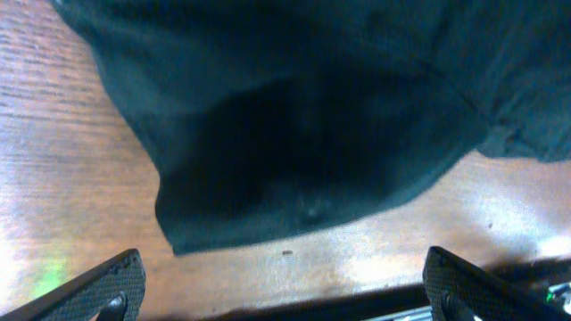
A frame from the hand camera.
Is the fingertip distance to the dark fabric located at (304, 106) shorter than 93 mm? Yep.
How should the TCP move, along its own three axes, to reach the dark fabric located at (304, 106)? 7 mm right, 45 mm up and 27 mm forward.
